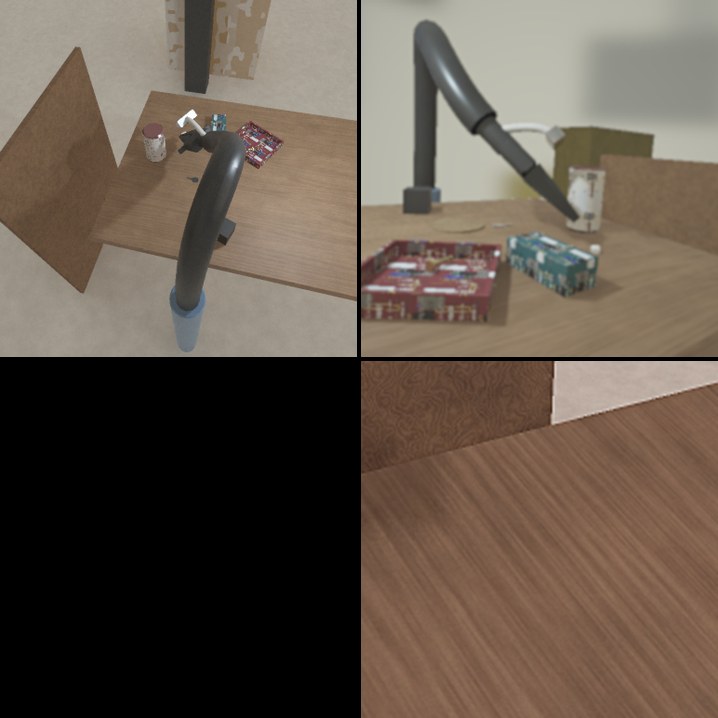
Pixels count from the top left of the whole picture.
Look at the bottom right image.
[request] I need the actual distance from the spot at pixel column 665, row 361 to the spot at pixel column 396, row 619, not the on-screen one.
(A) 9.2 in (B) 37.7 in (C) 18.6 in (D) 76.2 in
[reply] D
[request] Compute the depth of the spot at pixel column 661, row 634 in camera coordinates.
(A) 8.1 in (B) 17.2 in
[reply] A
[request] The spot at pixel column 426, row 525 nearer to the lens than the spot at pixel column 545, row 670?
(A) Yes (B) No
[reply] B
[request] Is the spot at pixel column 396, row 619 less than 4.2 in from the camera?
(A) Yes (B) No
[reply] B
[request] For this image, determine the depth of the spot at pixel column 665, row 361.
(A) 46.4 in (B) 80.2 in
[reply] B
